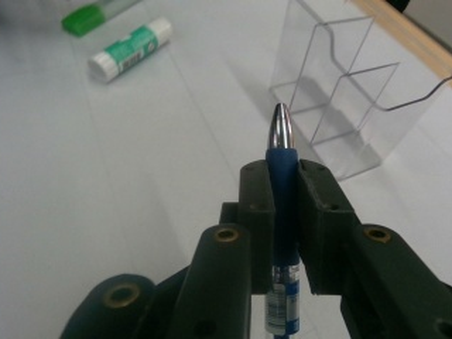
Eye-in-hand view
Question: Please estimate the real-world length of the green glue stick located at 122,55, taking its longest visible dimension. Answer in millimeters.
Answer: About 99 mm.

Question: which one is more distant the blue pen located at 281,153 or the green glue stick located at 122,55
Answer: The green glue stick.

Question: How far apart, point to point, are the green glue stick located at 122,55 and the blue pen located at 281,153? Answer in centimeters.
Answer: About 25.6 cm.

